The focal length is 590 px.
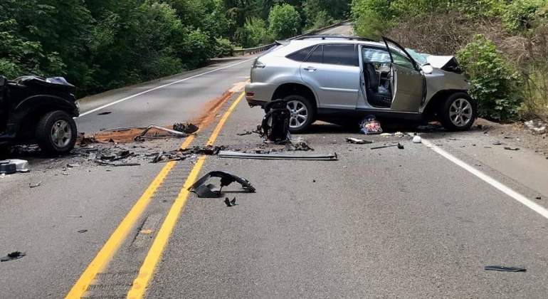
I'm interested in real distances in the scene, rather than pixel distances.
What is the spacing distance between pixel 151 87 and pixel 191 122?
1265 centimetres

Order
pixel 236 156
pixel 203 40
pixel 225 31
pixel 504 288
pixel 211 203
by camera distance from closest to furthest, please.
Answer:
1. pixel 504 288
2. pixel 211 203
3. pixel 236 156
4. pixel 203 40
5. pixel 225 31

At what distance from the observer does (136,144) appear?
10.9 meters

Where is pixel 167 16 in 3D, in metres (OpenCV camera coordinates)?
(-8.10, -10.15, 44.72)

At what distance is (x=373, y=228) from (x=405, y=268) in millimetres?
1071

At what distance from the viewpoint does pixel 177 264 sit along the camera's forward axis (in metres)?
4.96

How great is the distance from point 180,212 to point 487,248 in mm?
3187

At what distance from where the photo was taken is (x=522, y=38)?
16.0 m

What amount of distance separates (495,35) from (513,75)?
17.8 feet

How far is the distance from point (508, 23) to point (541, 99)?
6.35 m

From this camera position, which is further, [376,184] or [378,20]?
[378,20]

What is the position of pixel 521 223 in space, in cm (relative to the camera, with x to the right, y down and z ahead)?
(256, 76, 608)

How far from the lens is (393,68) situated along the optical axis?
11.2 m

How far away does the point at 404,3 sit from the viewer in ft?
85.4

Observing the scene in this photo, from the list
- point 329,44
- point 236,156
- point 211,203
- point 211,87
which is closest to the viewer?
point 211,203

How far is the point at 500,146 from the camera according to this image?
10.5 m

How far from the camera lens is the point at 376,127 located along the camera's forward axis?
11.6 metres

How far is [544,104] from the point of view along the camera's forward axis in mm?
12156

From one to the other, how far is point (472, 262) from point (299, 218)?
1917 mm

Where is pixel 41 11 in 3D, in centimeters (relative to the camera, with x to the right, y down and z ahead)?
(-838, -497, 2120)

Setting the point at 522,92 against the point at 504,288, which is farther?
the point at 522,92

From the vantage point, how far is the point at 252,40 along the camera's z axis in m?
79.4

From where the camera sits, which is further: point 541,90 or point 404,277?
point 541,90
